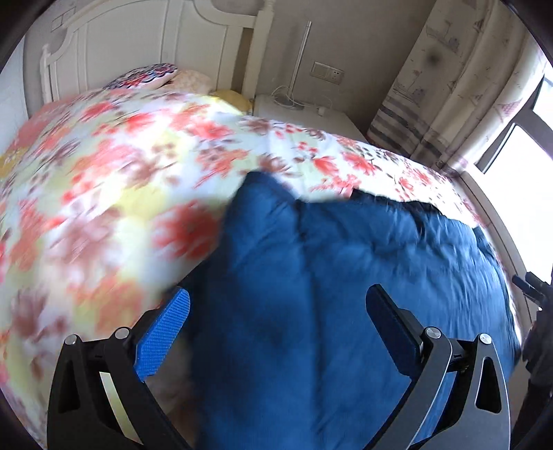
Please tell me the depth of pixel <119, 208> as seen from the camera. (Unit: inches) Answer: about 6.8 inches
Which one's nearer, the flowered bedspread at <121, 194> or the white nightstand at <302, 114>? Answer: the flowered bedspread
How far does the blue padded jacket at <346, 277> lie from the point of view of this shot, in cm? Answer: about 15.2 centimetres
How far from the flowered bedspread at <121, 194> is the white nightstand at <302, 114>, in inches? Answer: about 35.1 inches
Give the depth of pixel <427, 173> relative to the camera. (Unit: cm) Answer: about 49.0 centimetres
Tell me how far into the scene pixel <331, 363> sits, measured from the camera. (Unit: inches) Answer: about 4.4 inches
